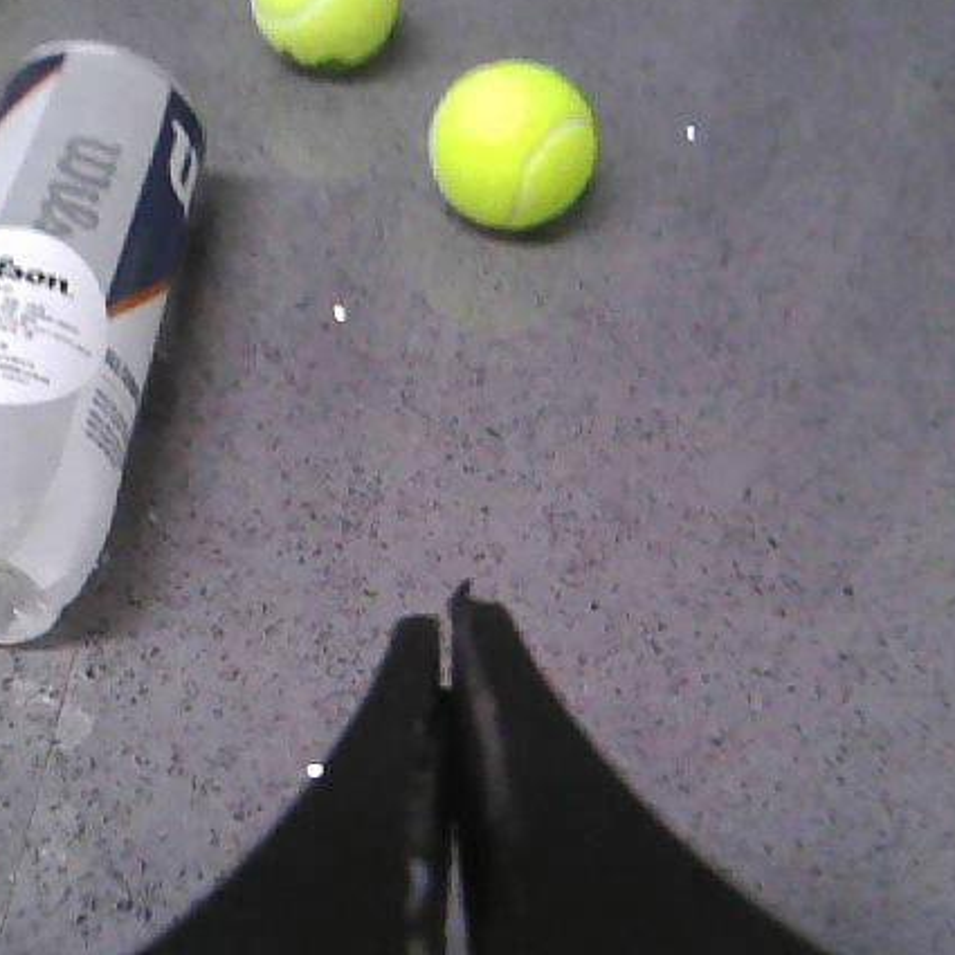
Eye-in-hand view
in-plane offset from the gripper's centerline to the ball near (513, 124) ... 1.0 in to the right and 0.7 in up
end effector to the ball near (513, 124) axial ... 13.0 in
